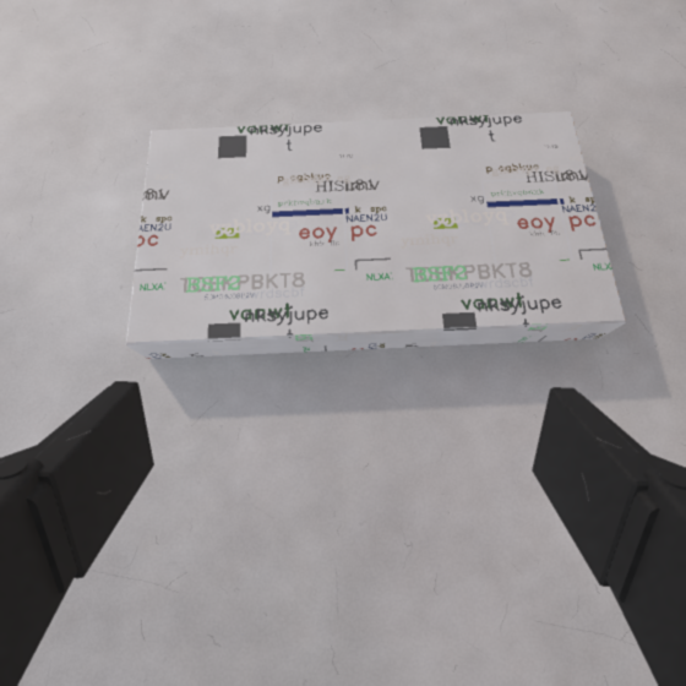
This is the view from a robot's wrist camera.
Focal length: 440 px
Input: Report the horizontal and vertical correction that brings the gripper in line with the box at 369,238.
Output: Needs 0.010 meters to the right and 0.031 meters up to point at the box at 369,238.
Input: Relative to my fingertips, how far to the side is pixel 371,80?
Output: Around 0.014 meters to the right.
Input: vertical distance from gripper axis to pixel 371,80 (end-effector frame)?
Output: Moving 0.100 meters up aligns it.
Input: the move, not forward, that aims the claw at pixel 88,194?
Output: The move is 0.125 meters to the left and 0.045 meters up.
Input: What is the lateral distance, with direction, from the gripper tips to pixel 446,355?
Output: From here, 0.043 meters to the right.
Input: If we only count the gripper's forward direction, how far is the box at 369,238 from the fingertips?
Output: I'd say 0.091 meters.
